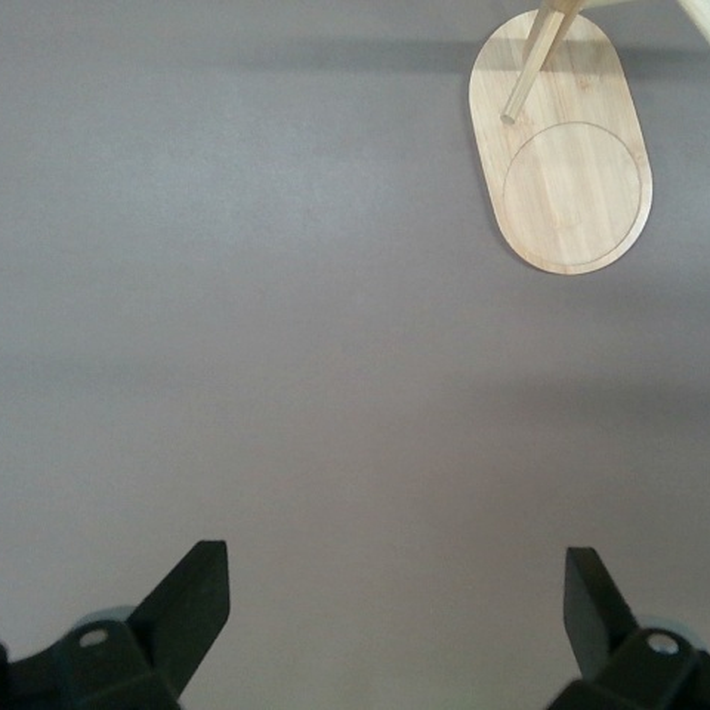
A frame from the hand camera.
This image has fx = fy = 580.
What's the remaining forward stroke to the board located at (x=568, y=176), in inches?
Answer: 13.6 inches
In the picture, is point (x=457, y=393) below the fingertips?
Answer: no
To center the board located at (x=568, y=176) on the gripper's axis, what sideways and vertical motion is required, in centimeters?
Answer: 12.6 centimeters to the right, 19.1 centimeters up
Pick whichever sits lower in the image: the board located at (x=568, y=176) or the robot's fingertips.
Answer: the robot's fingertips
